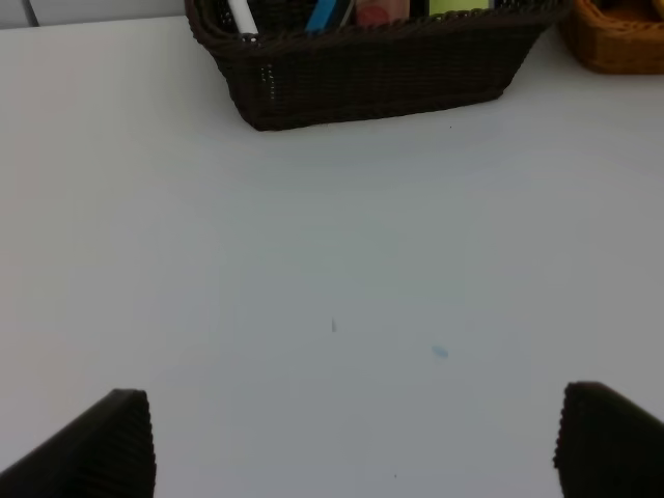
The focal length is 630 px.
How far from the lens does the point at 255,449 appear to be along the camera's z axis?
39.8 cm

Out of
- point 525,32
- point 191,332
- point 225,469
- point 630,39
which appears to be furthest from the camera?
point 630,39

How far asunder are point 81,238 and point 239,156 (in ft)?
0.51

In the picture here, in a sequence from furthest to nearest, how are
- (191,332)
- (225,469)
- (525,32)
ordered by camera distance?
(525,32), (191,332), (225,469)

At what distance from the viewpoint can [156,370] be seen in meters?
0.43

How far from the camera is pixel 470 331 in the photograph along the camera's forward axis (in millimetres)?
461

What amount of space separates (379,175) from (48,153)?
296mm

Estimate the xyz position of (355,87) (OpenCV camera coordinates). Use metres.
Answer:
(0.022, -0.142, 0.567)

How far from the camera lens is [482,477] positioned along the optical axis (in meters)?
0.39

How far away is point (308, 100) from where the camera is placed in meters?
0.57

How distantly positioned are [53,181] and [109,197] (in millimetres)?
54

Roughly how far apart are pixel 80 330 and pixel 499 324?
0.990ft

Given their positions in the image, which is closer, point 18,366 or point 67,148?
point 18,366

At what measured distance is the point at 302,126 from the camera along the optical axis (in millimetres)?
600

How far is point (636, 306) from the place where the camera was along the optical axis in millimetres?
480

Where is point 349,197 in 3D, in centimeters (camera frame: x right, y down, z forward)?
(1.6, -4.1, 54.5)

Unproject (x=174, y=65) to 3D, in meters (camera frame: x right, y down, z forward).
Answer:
(-0.162, -0.187, 0.660)

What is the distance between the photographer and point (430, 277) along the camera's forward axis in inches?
19.34

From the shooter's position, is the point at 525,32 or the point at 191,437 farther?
the point at 525,32

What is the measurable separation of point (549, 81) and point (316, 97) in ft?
0.86

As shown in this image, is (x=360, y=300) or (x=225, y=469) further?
(x=360, y=300)

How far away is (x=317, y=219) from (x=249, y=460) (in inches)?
8.22

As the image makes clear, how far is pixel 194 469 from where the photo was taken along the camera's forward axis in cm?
38.8
